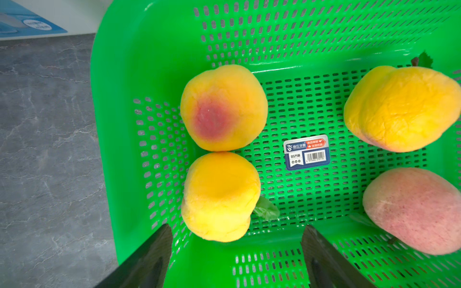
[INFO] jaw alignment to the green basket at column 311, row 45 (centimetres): 8.0 to the right / 9.7 up
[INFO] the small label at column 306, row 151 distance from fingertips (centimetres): 14.0
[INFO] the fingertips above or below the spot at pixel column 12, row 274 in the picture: above
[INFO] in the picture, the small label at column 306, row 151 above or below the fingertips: above
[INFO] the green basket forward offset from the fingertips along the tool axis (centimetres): 12.9
